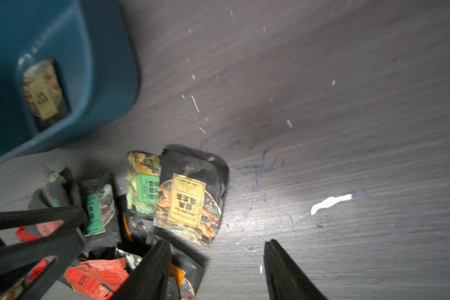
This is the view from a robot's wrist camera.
Query: For the next grasp on the black beige-labelled sachet located at 188,200, shift left or shift right?
Result: left
Query: Still short of the black beige-labelled sachet located at 188,200 after the jaws advance 0.041 metres straight ahead?
Result: Yes
